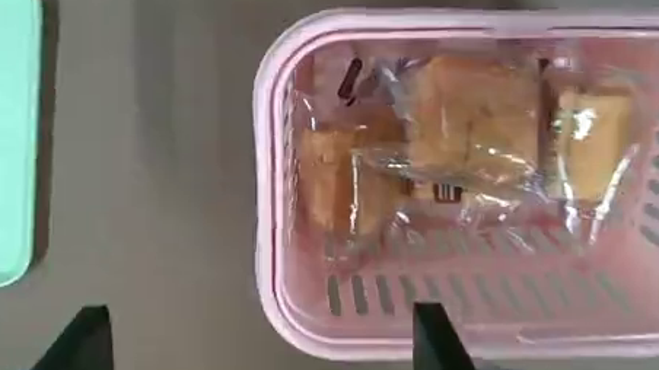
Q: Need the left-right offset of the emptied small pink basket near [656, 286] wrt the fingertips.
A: right by 9.8 inches
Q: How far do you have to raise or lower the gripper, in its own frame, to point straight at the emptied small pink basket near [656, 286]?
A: down by 3.4 inches
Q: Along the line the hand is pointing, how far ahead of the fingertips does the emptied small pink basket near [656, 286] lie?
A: ~8.3 inches
